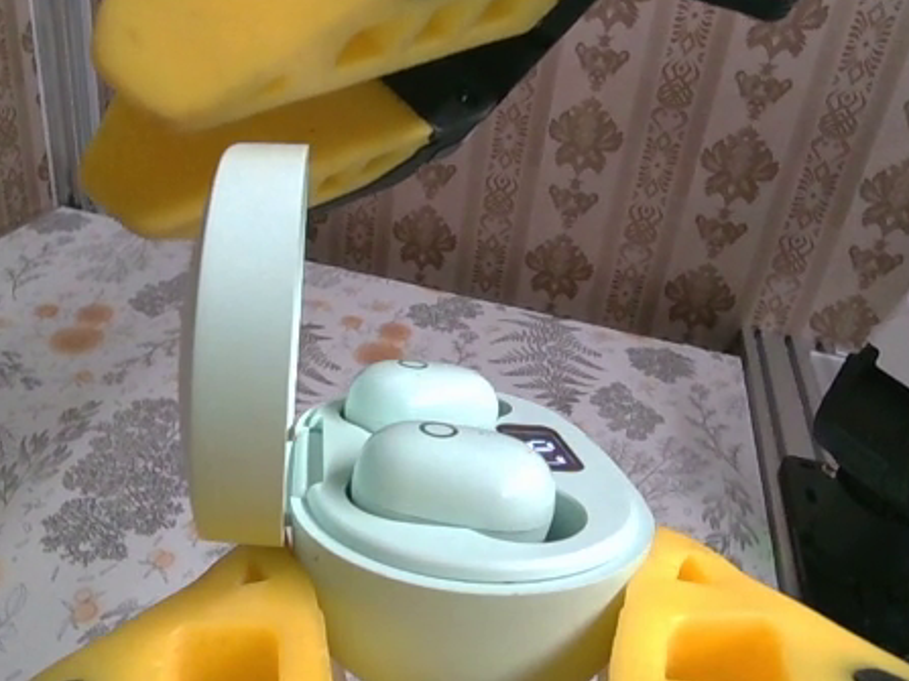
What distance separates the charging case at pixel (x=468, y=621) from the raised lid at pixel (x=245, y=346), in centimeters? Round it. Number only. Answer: 3
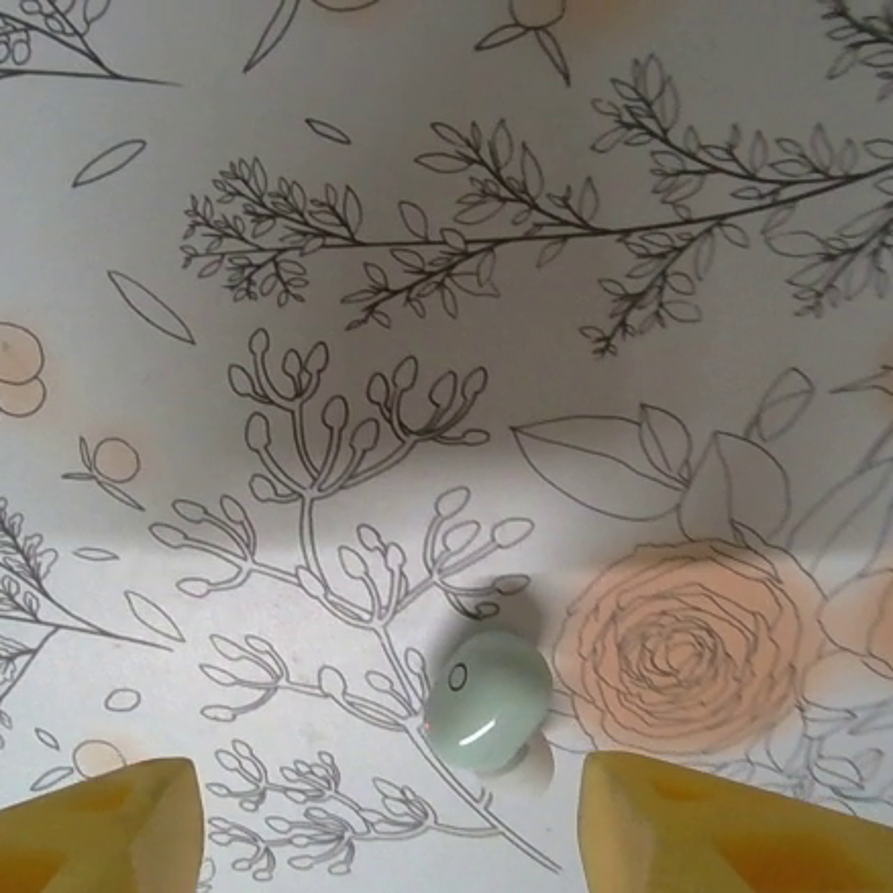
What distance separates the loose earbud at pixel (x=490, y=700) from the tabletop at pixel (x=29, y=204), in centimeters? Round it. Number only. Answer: 9
